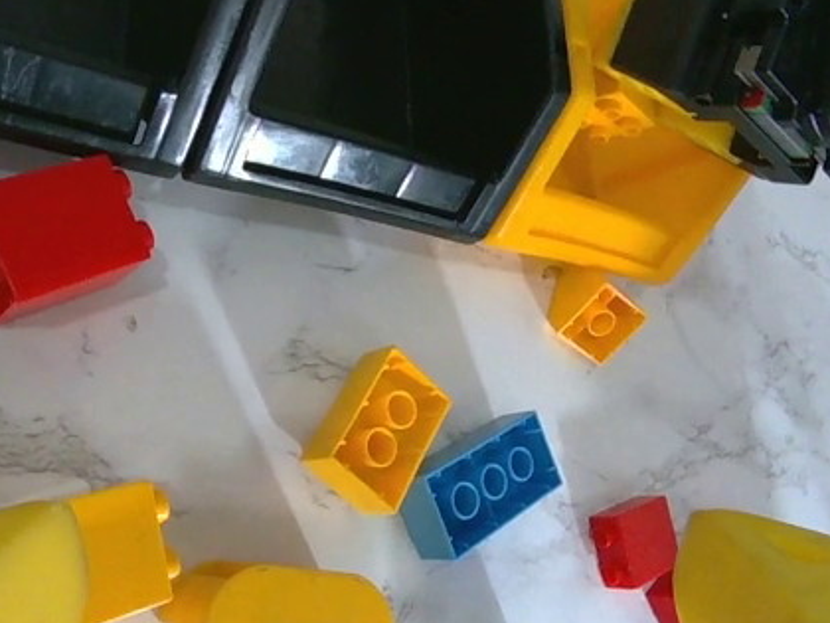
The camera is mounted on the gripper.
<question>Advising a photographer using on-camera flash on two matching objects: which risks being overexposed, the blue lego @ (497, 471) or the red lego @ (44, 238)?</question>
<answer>The red lego</answer>
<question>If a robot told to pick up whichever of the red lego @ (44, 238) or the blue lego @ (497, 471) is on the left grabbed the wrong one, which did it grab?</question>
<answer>The blue lego</answer>
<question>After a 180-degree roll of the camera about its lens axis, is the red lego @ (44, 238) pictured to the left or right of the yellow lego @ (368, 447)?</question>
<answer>Right</answer>
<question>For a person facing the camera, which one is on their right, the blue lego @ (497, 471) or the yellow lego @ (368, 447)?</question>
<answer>The yellow lego</answer>
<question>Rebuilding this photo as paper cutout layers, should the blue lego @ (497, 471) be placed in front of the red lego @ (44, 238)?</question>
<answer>No</answer>
